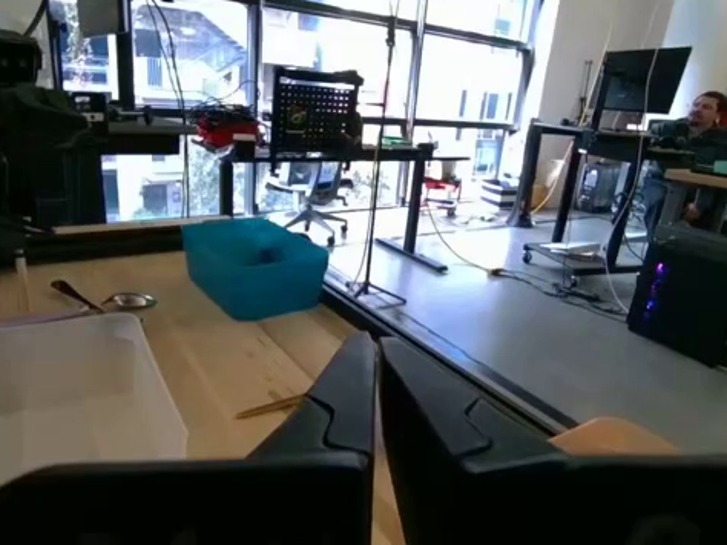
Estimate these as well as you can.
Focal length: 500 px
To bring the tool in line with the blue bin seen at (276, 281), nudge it left.
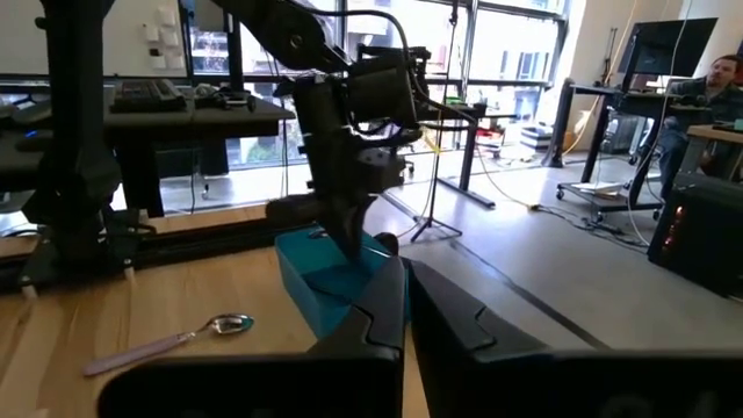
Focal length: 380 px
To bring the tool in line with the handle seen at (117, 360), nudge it left.
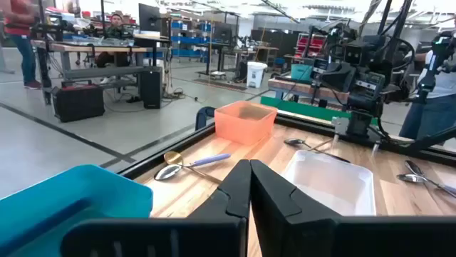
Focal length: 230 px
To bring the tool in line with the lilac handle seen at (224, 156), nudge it left.
